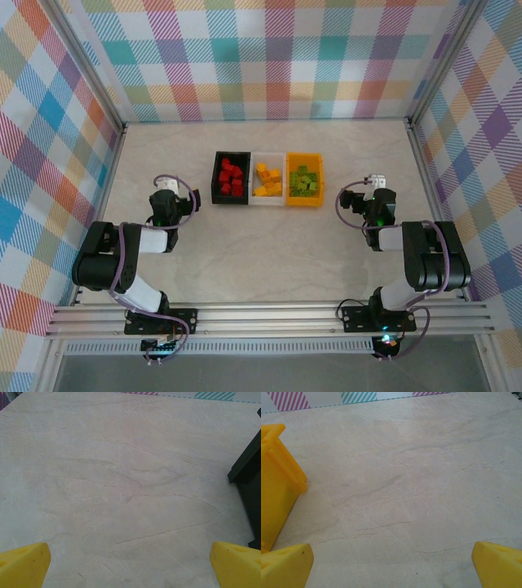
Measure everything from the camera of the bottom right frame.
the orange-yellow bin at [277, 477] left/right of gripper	Left
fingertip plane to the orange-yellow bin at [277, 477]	89 mm
